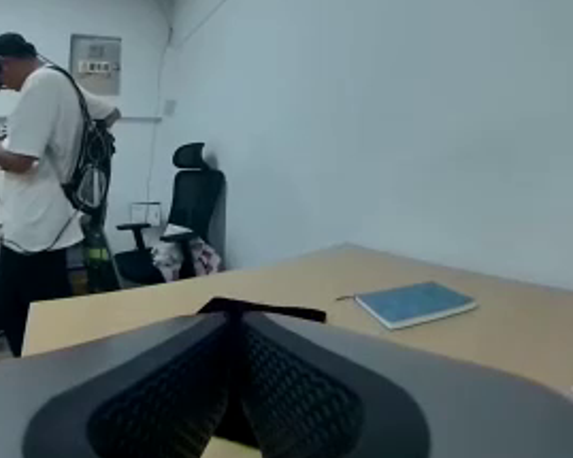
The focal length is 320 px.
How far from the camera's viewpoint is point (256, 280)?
2.671 ft

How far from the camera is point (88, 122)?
99.4 cm

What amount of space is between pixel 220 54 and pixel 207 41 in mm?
247

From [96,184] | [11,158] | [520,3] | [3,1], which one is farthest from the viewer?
[3,1]

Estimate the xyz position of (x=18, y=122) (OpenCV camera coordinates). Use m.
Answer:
(-0.851, -0.302, 0.760)

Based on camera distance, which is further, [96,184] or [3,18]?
[3,18]

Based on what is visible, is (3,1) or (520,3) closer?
(520,3)

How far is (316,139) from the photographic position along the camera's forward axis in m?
1.24

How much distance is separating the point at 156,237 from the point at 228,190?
1.19 meters

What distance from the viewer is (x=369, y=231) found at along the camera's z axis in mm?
1104

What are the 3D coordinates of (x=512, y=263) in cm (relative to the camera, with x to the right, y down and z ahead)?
(55.9, 10.5, 74.3)

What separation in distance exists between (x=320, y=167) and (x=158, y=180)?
1.88 meters

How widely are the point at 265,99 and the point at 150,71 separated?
1.60 meters

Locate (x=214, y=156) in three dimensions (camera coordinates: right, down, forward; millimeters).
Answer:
(-464, -459, 1975)

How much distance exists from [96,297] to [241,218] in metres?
1.18

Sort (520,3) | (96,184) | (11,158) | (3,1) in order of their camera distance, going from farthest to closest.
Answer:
(3,1)
(96,184)
(11,158)
(520,3)

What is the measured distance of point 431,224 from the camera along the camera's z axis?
36.02 inches

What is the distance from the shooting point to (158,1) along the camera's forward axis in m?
2.25

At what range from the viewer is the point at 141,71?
2.33 metres

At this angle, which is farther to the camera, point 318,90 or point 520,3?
point 318,90

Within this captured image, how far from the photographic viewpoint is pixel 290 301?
2.305 ft

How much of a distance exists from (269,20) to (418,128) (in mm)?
967

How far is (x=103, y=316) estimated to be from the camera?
22.60 inches
